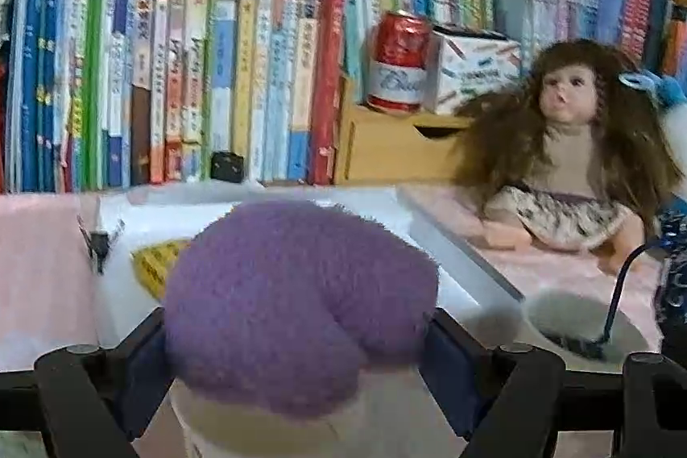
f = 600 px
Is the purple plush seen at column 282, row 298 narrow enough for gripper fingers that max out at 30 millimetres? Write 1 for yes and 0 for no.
0

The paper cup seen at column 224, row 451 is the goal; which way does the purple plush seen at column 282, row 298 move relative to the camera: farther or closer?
farther

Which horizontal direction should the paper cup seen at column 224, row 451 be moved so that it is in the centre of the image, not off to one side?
right

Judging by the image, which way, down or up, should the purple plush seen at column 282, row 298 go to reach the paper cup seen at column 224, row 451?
down

